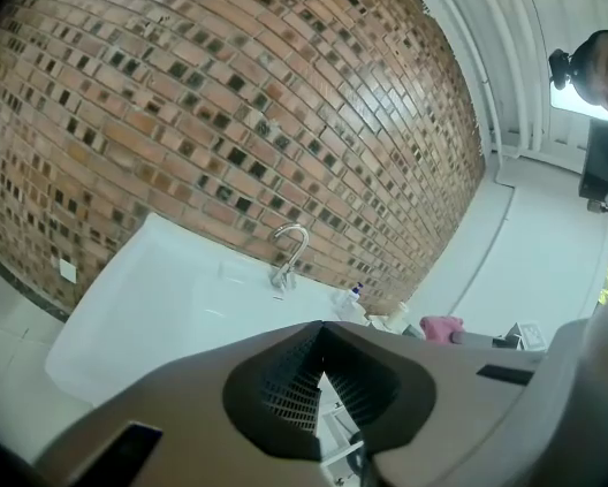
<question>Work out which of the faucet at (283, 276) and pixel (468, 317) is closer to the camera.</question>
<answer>The faucet at (283, 276), by the look of it.</answer>
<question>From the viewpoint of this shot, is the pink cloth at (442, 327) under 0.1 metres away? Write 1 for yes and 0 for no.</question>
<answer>0</answer>
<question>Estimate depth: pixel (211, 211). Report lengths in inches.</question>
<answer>Approximately 21.5 inches.</answer>
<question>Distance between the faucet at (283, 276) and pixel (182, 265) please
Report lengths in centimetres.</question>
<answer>roughly 35.5 centimetres</answer>
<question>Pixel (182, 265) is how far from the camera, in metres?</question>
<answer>0.470 metres.</answer>
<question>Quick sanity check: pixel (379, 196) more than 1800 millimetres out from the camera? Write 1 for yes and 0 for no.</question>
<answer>0</answer>
